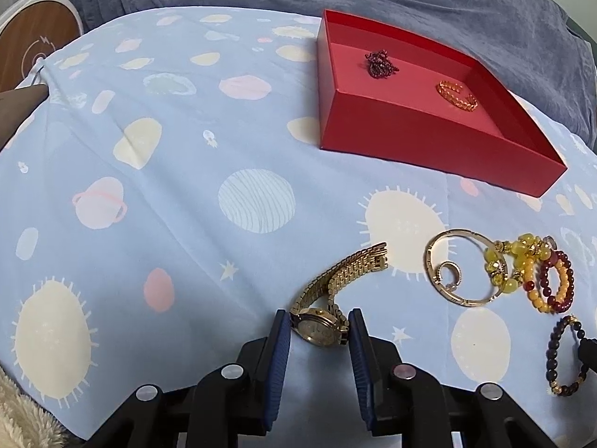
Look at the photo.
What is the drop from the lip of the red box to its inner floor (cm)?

Approx. 5 cm

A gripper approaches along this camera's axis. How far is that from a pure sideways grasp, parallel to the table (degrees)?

Approx. 55 deg

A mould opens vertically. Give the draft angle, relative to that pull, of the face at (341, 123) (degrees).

Approx. 2 deg

